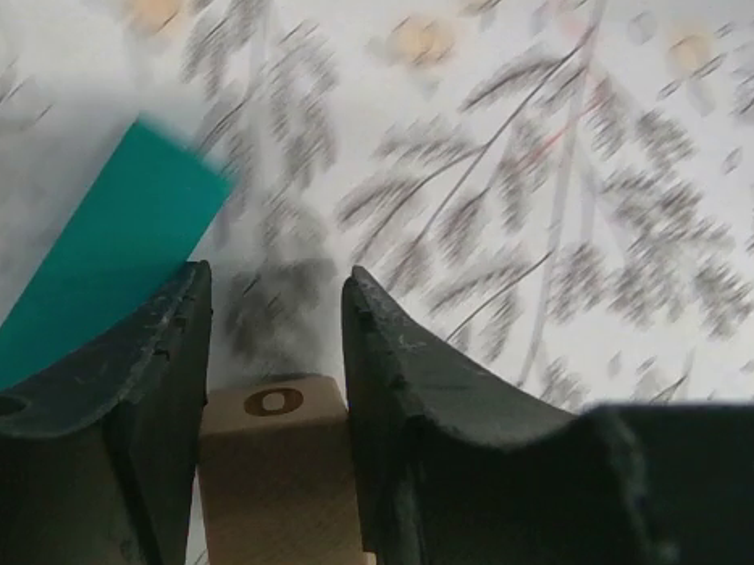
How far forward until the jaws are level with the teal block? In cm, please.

1.3 cm

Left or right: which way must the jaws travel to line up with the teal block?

left

